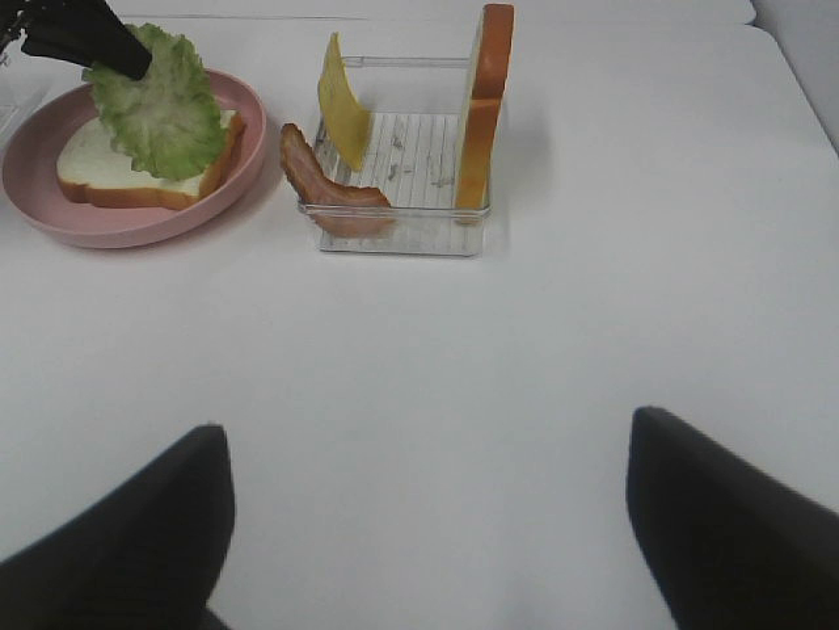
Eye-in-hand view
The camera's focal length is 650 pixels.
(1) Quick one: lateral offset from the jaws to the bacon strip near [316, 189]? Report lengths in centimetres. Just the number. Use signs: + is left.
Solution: 6.4
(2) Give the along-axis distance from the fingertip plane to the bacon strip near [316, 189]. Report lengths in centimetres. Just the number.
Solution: 34.4
